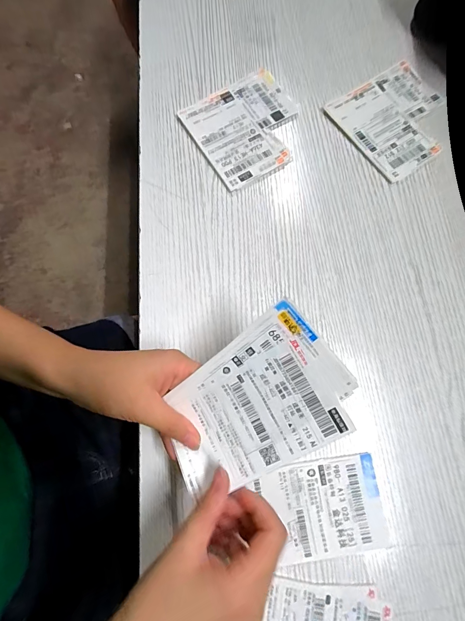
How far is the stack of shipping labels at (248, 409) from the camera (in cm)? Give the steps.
Opposite edges: (186, 488), (340, 360)
Real size: about 14.7 cm
Apparent size = sqrt((340 - 186)^2 + (488 - 360)^2) = 200 px
Focal length: about 330 px
Depth = focal length * real size / apparent size = 330 * 14.7 / 200 = 24.3 cm
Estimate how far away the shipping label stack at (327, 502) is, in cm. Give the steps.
Opposite edges: (247, 487), (373, 464)
Real size: about 11.2 cm
Apparent size = sqrt((373 - 247)^2 + (487 - 464)^2) = 128 px
Depth = focal length * real size / apparent size = 330 * 11.2 / 128 = 28.9 cm
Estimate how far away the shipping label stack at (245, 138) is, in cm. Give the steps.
Opposite edges: (201, 152), (295, 105)
Real size: about 12.9 cm
Apparent size = sqrt((295 - 201)^2 + (152 - 105)^2) = 105 px
Depth = focal length * real size / apparent size = 330 * 12.9 / 105 = 40.5 cm
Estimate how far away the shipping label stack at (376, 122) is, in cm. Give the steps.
Opposite edges: (362, 84), (431, 158)
Real size: about 12.4 cm
Apparent size = sqrt((431 - 362)^2 + (158 - 84)^2) = 101 px
Depth = focal length * real size / apparent size = 330 * 12.4 / 101 = 40.5 cm
